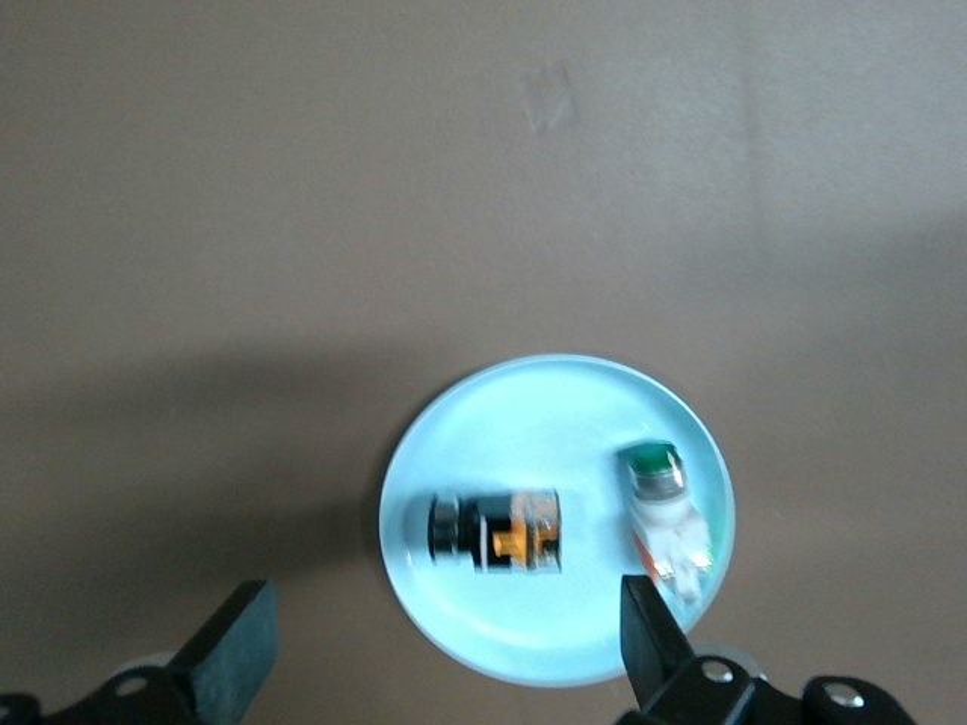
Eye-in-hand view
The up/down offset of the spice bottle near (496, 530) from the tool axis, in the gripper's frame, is 2.9 cm down.
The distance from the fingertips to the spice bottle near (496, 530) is 12.7 cm.
